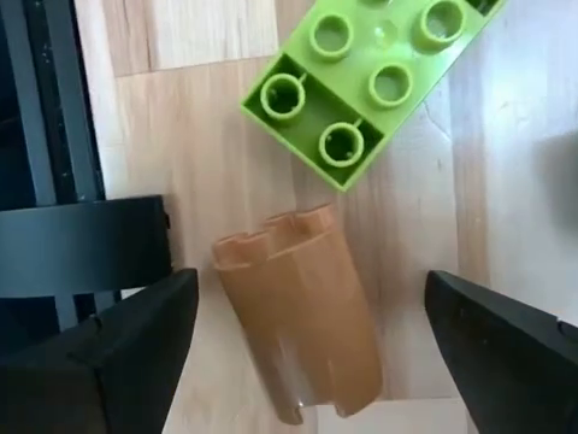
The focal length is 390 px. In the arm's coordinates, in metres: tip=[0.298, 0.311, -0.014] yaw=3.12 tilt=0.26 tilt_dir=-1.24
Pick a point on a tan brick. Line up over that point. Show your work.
Tan brick: at (301, 310)
Going straight down, the gripper lands at: (314, 286)
Error right in the picture: about -0.003 m
Error up in the picture: about 0.001 m
Picture right, in the arm's axes = (cos(yaw), sin(yaw)) = (cos(3.12), sin(3.12)) = (-1.000, 0.022)
Picture up, in the arm's axes = (-sin(yaw), cos(yaw)) = (-0.022, -1.000)
Move = error right * picture right + error up * picture up = -0.003 * (-1.000, 0.022) + 0.001 * (-0.022, -1.000) = (0.003, -0.001) m
Target = tip + move = (0.298, 0.311) + (0.003, -0.001) = (0.301, 0.310) m
Length of the move = sqrt(0.003^2 + (-0.001)^2) = 0.003 m
Lined up before the move (within 0.02 m)? 0.003 < 0.02, so yes
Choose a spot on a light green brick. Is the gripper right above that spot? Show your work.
Light green brick: at (375, 83)
Going straight down, the gripper lands at: (314, 286)
Error right in the picture: about 0.011 m
Error up in the picture: about 0.049 m
Picture right, in the arm's axes = (cos(yaw), sin(yaw)) = (cos(3.12), sin(3.12)) = (-1.000, 0.022)
Picture up, in the arm's axes = (-sin(yaw), cos(yaw)) = (-0.022, -1.000)
Move = error right * picture right + error up * picture up = 0.011 * (-1.000, 0.022) + 0.049 * (-0.022, -1.000) = (-0.012, -0.049) m
Target = tip + move = (0.298, 0.311) + (-0.012, -0.049) = (0.286, 0.262) m
Length of the move = sqrt((-0.012)^2 + (-0.049)^2) = 0.050 m
Lined up (within 0.02 m)? 0.050 >= 0.02, so no
